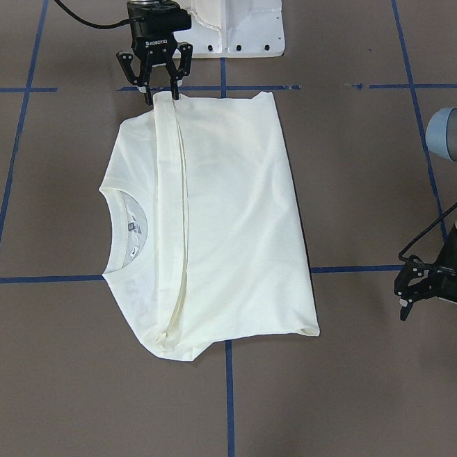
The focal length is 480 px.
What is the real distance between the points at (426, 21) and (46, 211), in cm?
91.6
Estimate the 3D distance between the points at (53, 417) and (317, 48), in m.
0.868
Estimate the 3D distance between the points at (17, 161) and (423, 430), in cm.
84.9
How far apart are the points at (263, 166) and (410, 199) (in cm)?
28.6
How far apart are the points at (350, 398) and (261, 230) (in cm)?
31.1
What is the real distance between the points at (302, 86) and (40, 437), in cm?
78.6
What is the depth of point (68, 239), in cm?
84.7
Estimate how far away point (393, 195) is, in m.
0.915
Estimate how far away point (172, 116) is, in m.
0.932
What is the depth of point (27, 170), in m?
0.901
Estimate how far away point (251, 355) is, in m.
0.780
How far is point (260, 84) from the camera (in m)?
1.008
